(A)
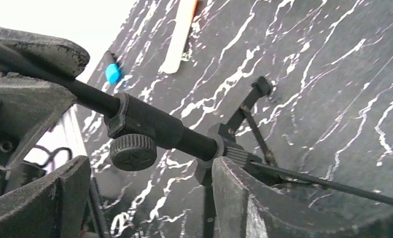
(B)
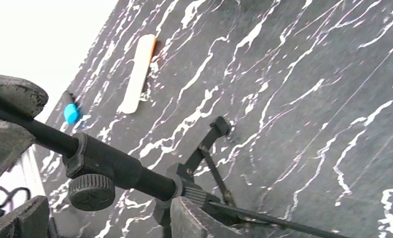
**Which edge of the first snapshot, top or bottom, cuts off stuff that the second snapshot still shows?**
top

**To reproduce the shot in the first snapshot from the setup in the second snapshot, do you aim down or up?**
down

